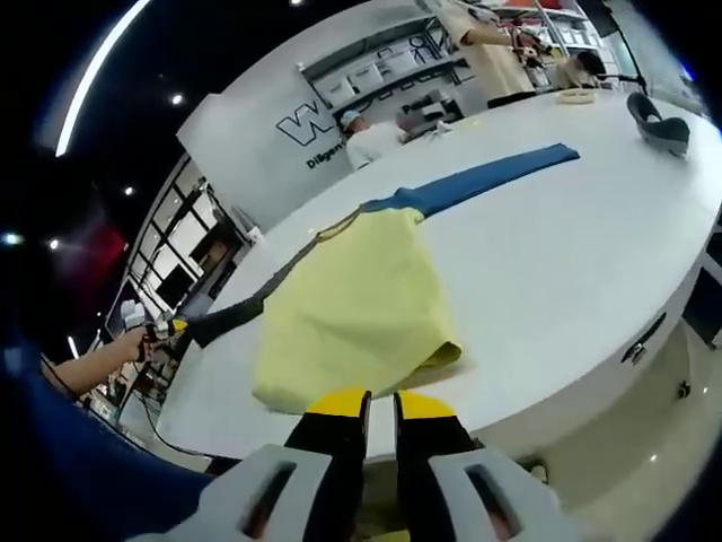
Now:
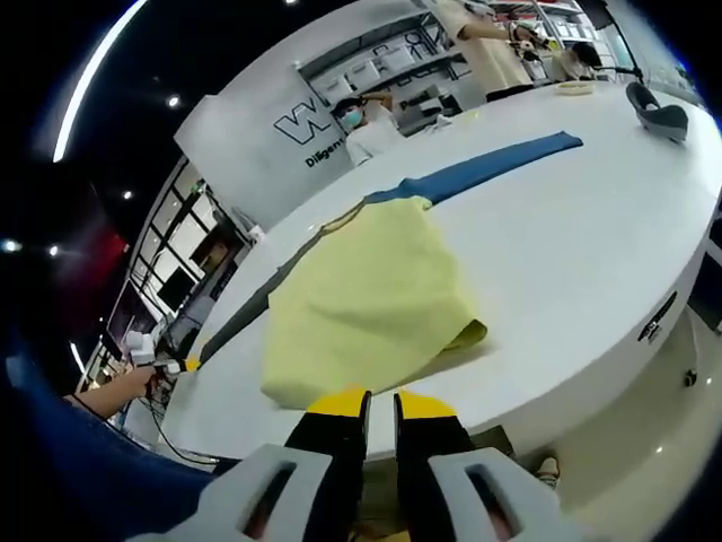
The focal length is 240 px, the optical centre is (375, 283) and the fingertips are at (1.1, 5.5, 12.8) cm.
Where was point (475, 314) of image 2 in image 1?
[450, 335]
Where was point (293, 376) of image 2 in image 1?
[283, 382]
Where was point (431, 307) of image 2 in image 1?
[412, 324]
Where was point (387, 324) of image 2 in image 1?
[371, 338]
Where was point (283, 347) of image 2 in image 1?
[275, 353]
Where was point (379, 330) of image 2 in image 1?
[363, 343]
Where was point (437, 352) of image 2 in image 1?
[412, 369]
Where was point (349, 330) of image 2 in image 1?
[335, 341]
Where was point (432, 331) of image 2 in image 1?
[410, 348]
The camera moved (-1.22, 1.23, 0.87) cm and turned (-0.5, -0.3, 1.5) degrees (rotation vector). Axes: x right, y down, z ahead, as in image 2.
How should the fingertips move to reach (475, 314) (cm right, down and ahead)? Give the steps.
In image 1: (450, 335)
Lens distortion: too large to triangulate
Depth by eye ≈ 14.0 cm
Right of the camera ≈ 6.2 cm
Down from the camera ≈ 1.9 cm
Offset = (right, down, depth) − fingertips = (6.2, 1.9, 14.0) − (1.1, 5.5, 12.8) = (5.1, -3.6, 1.2) cm
Would the fingertips close on that exact spot? no
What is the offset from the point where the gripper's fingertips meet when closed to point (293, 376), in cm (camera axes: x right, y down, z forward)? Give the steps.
In image 1: (283, 382)
Lens distortion: too large to triangulate
Depth by eye ≈ 20.8 cm
Right of the camera ≈ -7.9 cm
Down from the camera ≈ 9.0 cm
Offset = (right, down, depth) − fingertips = (-7.9, 9.0, 20.8) − (1.1, 5.5, 12.8) = (-9.0, 3.5, 8.0) cm
Would the fingertips close on that exact spot? no
